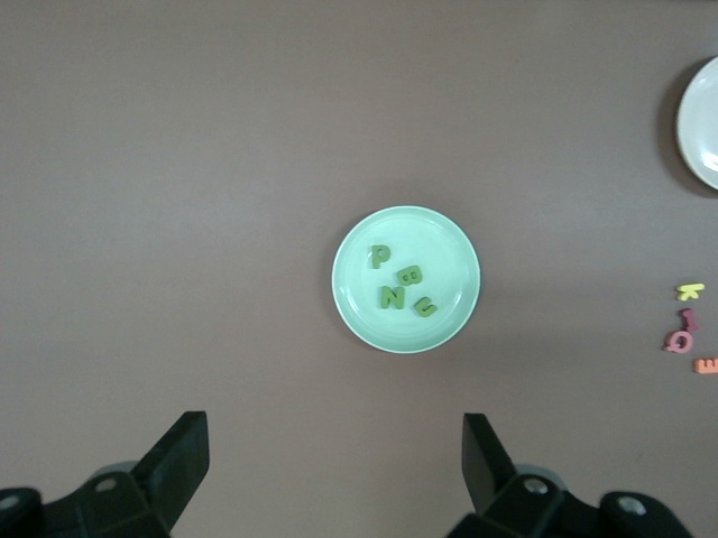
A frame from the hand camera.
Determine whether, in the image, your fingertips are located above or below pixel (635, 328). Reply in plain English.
In the image, the fingertips are below pixel (635, 328).
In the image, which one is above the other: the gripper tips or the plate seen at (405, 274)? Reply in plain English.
The plate seen at (405, 274) appears above the gripper tips in the image.
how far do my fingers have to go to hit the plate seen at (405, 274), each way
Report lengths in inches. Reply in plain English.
The fingertips will meet the plate seen at (405, 274) after a gripper-frame move of 2.7 in to the right, 0.9 in up and 17.3 in forward.
